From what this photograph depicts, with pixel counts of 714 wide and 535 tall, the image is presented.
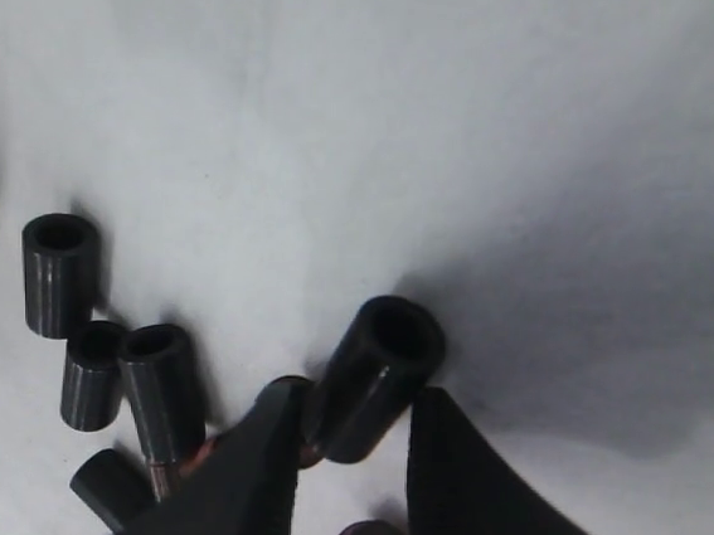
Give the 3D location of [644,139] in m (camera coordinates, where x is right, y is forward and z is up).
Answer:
(0.039, 0.084, 0.017)

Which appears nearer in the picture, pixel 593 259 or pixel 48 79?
pixel 593 259

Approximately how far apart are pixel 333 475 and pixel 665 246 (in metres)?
0.102

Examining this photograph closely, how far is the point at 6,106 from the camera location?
6.65 inches

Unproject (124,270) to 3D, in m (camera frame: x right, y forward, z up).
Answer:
(-0.064, 0.171, -0.001)

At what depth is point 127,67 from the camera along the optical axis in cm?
13.5

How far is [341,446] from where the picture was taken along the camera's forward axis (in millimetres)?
121

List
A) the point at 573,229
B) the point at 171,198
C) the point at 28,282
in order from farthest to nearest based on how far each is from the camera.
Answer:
the point at 28,282, the point at 171,198, the point at 573,229

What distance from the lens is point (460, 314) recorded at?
0.114 metres

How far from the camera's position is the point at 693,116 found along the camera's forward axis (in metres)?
0.080

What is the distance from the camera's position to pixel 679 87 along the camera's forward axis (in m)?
0.080

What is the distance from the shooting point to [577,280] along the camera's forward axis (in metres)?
0.099

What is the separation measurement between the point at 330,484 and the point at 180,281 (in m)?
0.065

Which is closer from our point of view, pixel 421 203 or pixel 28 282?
pixel 421 203

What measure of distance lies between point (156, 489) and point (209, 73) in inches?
5.20

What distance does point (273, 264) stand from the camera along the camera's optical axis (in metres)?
0.137

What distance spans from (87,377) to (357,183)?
10.7cm

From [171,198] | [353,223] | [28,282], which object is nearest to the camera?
[353,223]

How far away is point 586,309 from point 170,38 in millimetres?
94

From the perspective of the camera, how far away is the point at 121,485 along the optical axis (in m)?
0.214

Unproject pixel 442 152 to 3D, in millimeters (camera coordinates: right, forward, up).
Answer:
(14, 102, 19)

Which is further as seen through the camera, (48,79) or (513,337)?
(48,79)
